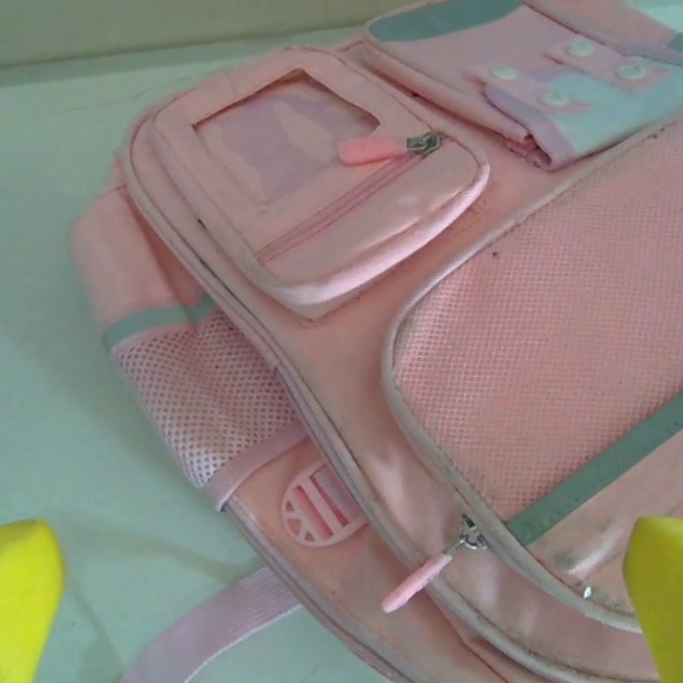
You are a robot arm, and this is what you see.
In this image, the depth of the pink strap at [258, 601] is roughly 27.0 centimetres.
The horizontal offset in the image from the tool tip to the pink backpack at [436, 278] is 3.6 centimetres right.
The fingertips would draw level with the pink backpack after a forward move of 13.4 centimetres.
